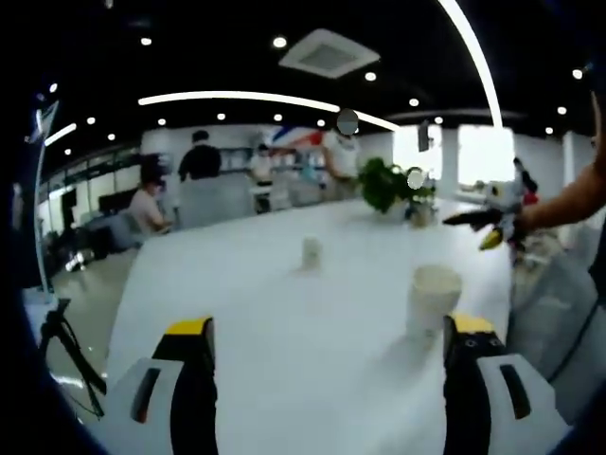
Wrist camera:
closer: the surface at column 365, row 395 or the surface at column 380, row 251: the surface at column 365, row 395
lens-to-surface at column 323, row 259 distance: 558 millimetres
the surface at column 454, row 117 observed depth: 4062 millimetres
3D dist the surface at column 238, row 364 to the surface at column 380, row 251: 499 millimetres
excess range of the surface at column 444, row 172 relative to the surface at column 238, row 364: 4556 millimetres
